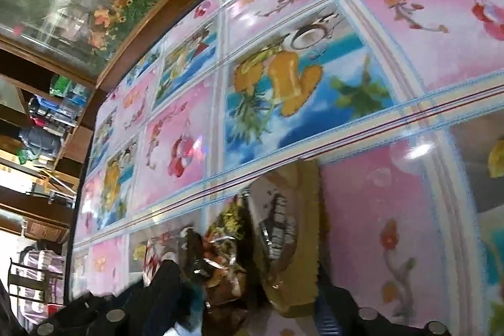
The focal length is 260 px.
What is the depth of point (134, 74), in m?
0.45
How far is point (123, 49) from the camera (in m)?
1.03
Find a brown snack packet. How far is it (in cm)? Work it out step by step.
Pixel: (284, 199)
Endpoints: (254, 239), (318, 237)
Apparent span = √((318 - 254)² + (239 - 237)²) = 64 px
Physical span ≈ 2.9 cm
Distance = focal length · physical span / apparent span = 260 · 2.9 / 64 = 11.8 cm
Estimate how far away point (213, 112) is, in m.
0.22
